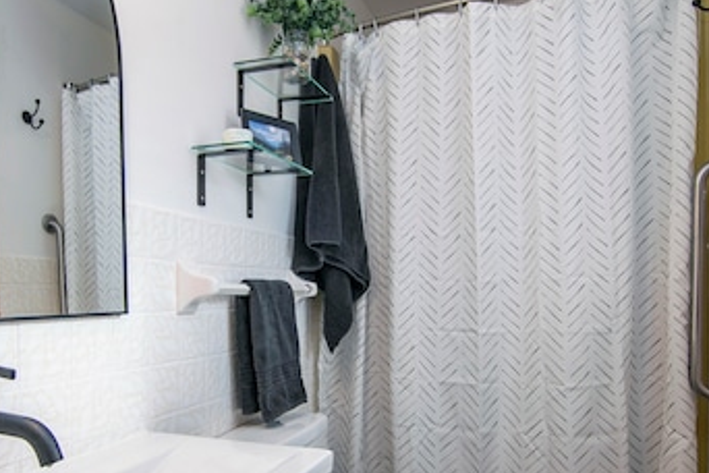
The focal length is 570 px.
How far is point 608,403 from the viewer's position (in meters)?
1.71

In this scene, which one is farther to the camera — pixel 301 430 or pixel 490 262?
pixel 490 262

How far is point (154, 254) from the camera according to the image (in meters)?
1.18

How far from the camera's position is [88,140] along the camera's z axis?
3.34 ft

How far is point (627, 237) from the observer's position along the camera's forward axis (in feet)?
5.72

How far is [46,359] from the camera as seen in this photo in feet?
2.87

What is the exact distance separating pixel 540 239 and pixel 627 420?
0.58m

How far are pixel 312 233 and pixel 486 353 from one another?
26.4 inches

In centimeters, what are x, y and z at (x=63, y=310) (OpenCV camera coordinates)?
(-51, 13, 92)

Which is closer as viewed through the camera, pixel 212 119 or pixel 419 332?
pixel 212 119

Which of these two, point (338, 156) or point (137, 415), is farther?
point (338, 156)

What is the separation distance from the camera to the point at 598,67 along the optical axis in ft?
6.00

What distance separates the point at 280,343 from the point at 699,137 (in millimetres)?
1369

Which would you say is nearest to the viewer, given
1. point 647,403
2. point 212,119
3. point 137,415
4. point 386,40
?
point 137,415

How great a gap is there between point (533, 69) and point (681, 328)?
865 mm

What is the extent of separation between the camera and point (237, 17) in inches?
64.0

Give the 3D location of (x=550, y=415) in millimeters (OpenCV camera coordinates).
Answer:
(583, 551, 1745)

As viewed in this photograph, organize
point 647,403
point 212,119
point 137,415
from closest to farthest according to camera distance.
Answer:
point 137,415
point 212,119
point 647,403

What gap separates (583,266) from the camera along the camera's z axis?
1.77m

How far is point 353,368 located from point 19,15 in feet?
4.68

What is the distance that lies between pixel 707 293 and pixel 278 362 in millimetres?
1213

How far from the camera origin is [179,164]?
4.27 ft

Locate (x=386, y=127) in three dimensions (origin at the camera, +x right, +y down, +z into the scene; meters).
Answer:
(0.09, -0.36, 2.01)
